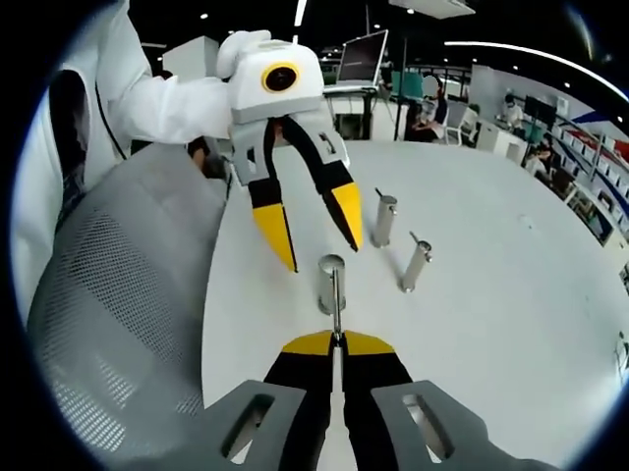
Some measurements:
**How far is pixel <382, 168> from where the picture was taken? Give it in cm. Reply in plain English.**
It's roughly 43.6cm from the lens.

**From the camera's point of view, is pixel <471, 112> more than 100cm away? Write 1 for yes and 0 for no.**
1

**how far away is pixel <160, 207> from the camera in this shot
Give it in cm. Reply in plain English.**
The camera is 21.0cm from pixel <160, 207>.

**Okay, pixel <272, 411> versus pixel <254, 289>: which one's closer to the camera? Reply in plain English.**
Looks like pixel <272, 411>.

